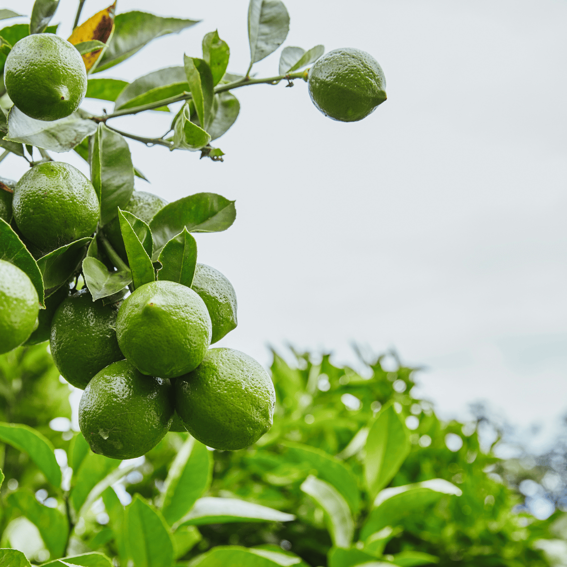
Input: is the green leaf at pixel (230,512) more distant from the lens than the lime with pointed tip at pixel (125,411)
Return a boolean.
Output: True
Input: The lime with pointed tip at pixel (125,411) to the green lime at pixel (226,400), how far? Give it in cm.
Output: 5.5
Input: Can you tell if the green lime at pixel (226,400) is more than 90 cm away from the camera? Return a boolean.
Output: False
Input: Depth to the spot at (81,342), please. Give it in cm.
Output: 46.9
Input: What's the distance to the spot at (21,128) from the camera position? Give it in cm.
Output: 48.3
